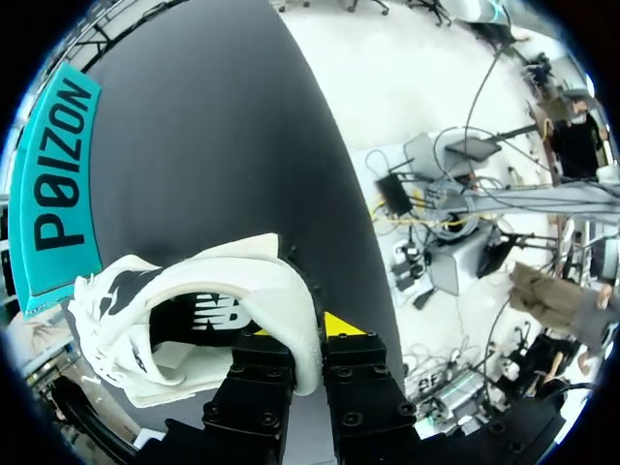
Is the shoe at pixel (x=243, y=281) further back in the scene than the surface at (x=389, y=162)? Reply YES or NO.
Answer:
NO.
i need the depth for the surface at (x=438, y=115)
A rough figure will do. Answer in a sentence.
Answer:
The camera is separated from the surface at (x=438, y=115) by 104 centimetres.
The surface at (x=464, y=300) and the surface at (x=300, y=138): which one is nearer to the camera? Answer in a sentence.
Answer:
Of the surface at (x=464, y=300) and the surface at (x=300, y=138), the lower depth value goes to the surface at (x=300, y=138).
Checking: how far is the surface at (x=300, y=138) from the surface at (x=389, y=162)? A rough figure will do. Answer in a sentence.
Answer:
As the crow flies, the surface at (x=300, y=138) to the surface at (x=389, y=162) is 82 centimetres.
